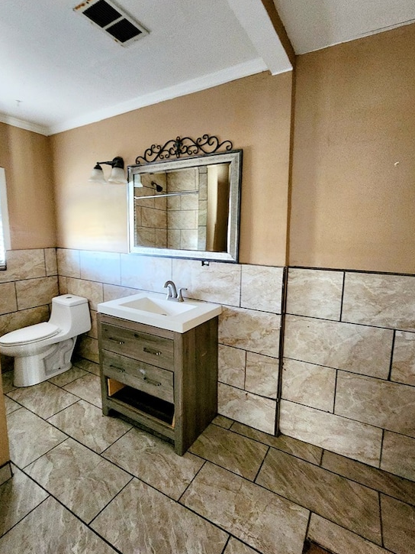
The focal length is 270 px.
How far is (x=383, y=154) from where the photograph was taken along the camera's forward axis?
137cm

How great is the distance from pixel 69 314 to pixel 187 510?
185 centimetres

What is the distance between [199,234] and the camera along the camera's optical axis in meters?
1.89

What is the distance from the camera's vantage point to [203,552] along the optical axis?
116cm

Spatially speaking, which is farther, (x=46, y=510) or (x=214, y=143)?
(x=214, y=143)

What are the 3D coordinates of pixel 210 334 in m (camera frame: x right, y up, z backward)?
(0.02, -0.38, -1.79)

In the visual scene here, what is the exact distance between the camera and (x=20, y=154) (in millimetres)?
2489

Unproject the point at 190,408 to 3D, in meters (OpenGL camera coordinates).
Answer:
(-0.11, -0.81, -1.67)

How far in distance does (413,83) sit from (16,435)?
3.06 metres

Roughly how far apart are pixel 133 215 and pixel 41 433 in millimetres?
1698

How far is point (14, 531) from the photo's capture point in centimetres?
121

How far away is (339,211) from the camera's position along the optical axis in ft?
4.93

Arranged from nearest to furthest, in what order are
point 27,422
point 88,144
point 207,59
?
point 207,59, point 27,422, point 88,144

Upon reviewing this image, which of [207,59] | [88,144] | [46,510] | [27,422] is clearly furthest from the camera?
[88,144]

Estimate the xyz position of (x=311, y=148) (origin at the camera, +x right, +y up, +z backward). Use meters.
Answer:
(0.60, 0.74, -1.53)

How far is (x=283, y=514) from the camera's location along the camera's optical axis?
4.35 ft

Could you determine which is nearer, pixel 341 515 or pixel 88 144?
pixel 341 515

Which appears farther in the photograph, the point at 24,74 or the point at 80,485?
the point at 24,74

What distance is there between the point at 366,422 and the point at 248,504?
2.62 feet

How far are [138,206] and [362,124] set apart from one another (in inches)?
63.4

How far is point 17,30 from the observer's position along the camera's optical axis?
4.37 feet

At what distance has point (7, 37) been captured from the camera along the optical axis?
138 centimetres

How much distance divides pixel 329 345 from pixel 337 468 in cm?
70
